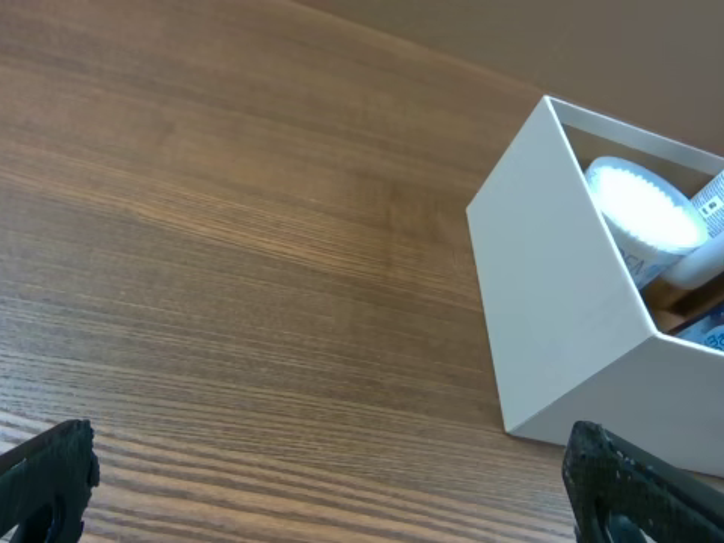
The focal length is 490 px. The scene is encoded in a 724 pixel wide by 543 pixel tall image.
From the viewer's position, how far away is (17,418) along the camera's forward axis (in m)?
0.190

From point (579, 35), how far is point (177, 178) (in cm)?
49.4

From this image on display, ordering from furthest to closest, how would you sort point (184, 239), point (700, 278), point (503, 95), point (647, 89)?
point (647, 89), point (503, 95), point (700, 278), point (184, 239)

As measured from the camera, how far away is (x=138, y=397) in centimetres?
21.2

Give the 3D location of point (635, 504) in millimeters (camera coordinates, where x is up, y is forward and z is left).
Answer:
(-35, 76, -41)

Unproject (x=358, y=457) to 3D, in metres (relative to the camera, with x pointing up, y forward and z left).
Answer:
(-0.088, 0.231, 0.002)

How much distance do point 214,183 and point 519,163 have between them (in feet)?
0.653

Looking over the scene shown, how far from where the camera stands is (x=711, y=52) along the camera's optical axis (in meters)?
0.583

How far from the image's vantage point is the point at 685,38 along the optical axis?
571 millimetres

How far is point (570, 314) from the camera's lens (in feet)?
0.796

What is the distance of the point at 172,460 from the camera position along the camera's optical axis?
0.660 feet

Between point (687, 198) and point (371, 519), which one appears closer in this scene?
point (371, 519)

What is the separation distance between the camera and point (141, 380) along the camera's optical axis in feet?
0.712

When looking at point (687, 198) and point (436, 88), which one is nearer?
point (687, 198)

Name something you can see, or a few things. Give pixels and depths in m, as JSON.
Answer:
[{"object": "box", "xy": [573, 326], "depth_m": 0.238}]

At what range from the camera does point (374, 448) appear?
23.8 cm

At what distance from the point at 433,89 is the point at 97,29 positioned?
0.314 metres

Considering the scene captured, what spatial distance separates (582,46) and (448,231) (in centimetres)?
36.6
